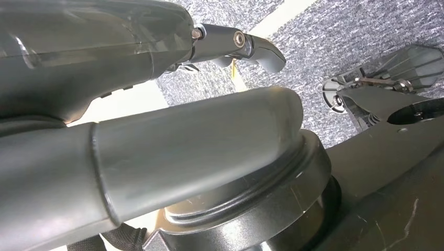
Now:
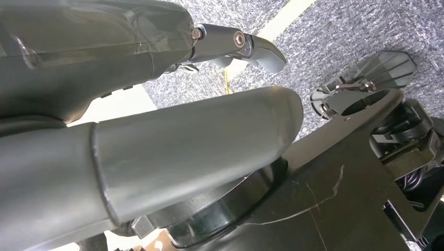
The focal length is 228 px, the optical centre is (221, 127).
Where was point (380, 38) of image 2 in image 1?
[414, 30]
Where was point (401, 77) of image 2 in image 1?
[428, 76]
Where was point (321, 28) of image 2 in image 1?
[348, 11]
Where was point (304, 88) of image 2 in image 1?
[318, 75]
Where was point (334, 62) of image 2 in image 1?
[356, 51]
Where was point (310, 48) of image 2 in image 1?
[331, 33]
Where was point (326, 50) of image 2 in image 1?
[350, 37]
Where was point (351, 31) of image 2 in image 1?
[381, 19]
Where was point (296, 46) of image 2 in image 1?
[316, 29]
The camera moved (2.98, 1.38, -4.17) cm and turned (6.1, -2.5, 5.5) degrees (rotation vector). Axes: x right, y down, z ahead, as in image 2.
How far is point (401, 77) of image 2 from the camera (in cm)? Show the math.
Same point in image 1: (428, 76)
Lens distortion: small
With the camera's turn undone = (428, 76) rotated by (-6.1, 2.5, -5.5) degrees = (437, 79)
Disparity in x = 437 − 401 = 36 px
Pixels from centre = 437 − 221 = 216 px
Depth = (focal length × move right − pixels from centre × move ahead) / disparity = (228 × 2.98 − 216 × (-4.17)) / 36 = (679.44 − (-900.72)) / 36 = 1580.16 / 36 = 43.9 cm
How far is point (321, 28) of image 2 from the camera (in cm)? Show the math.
Same point in image 1: (348, 11)
Lens distortion: small
With the camera's turn undone = (348, 11) rotated by (-6.1, 2.5, -5.5) degrees = (344, 26)
Disparity in x = 344 − 321 = 23 px
Pixels from centre = 344 − 221 = 123 px
Depth = (focal length × move right − pixels from centre × move ahead) / disparity = (228 × 2.98 − 123 × (-4.17)) / 23 = (679.44 − (-512.91)) / 23 = 1192.35 / 23 = 51.8 cm
